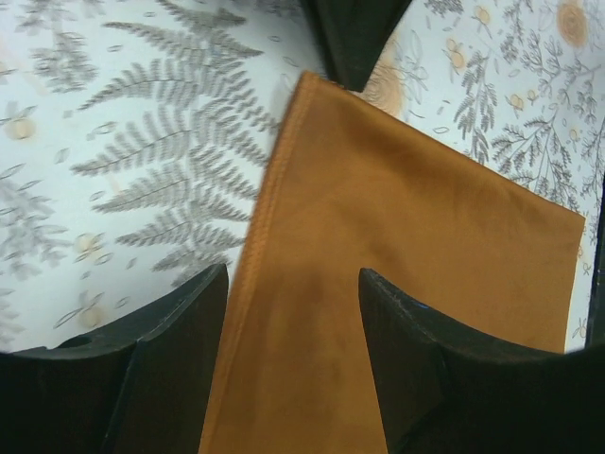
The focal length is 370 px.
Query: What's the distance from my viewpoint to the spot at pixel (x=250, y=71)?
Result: 201 mm
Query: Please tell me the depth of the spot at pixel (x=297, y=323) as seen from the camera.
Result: 200 mm
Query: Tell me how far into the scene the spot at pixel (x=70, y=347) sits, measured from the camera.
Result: 70 mm
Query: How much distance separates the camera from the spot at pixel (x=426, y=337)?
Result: 79 mm
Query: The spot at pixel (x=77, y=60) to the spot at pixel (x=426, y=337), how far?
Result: 188 mm
